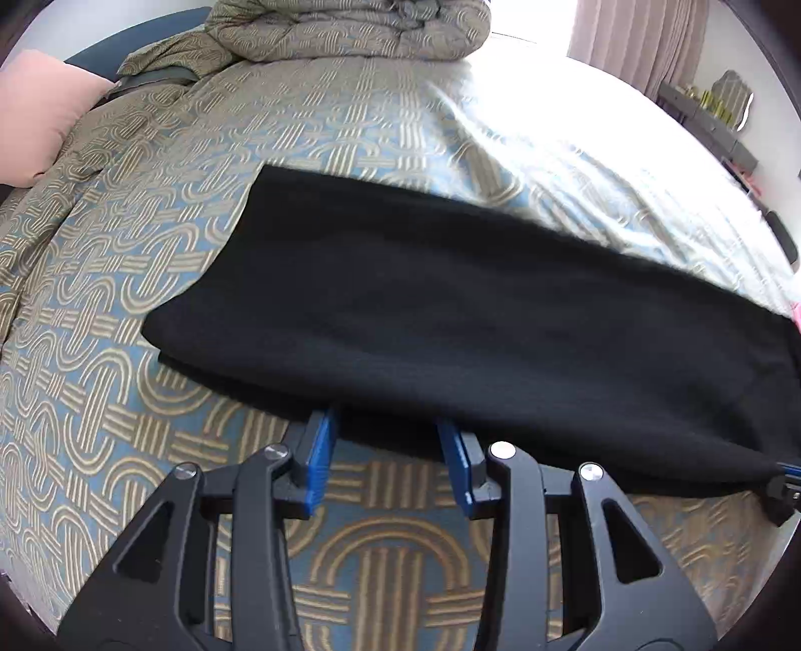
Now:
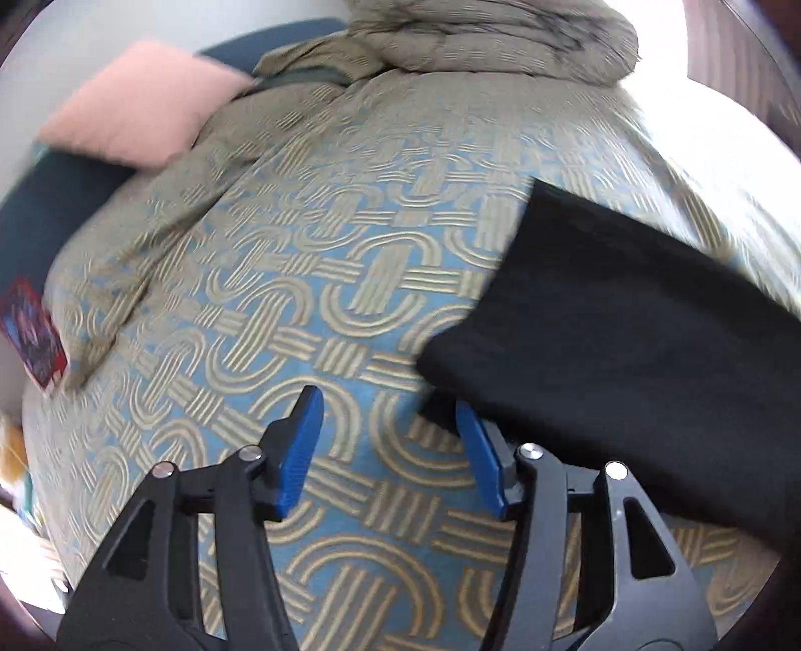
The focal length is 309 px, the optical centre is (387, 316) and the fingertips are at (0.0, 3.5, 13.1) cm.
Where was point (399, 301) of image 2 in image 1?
[164, 282]
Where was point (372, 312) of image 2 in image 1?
[147, 294]
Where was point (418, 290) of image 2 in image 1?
[177, 271]
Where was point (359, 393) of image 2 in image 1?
[134, 355]
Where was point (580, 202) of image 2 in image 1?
[306, 176]
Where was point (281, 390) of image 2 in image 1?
[95, 362]
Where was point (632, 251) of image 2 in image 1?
[357, 213]
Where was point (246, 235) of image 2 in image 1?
[85, 244]
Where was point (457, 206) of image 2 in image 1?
[225, 196]
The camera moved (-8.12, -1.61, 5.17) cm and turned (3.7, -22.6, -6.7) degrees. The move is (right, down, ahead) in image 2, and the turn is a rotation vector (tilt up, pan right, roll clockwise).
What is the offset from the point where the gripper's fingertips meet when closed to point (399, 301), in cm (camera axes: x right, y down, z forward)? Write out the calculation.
Same point in image 1: (164, 282)
Lens distortion: too large to triangulate
Depth by eye ~ 17.0 cm
Right of the camera = (x - centre x) * depth / focal length = (399 - 387) * 17.0 / 309 = 0.7 cm
Down from the camera = (y - centre y) * depth / focal length = (301 - 316) * 17.0 / 309 = -0.8 cm
Offset = (right, down, depth) - fingertips = (0.7, -0.8, 17.0) - (0.0, 3.5, 13.1) = (0.7, -4.3, 3.9) cm
Would closing now pinch that exact spot? no
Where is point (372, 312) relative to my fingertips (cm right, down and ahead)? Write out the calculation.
Same point in image 1: (147, 294)
Lens distortion: too large to triangulate
Depth by eye ~ 17.1 cm
Right of the camera = (x - centre x) * depth / focal length = (372 - 387) * 17.1 / 309 = -0.8 cm
Down from the camera = (y - centre y) * depth / focal length = (312 - 316) * 17.1 / 309 = -0.2 cm
Offset = (right, down, depth) - fingertips = (-0.8, -0.2, 17.1) - (0.0, 3.5, 13.1) = (-0.8, -3.7, 4.0) cm
Would closing now pinch that exact spot? no
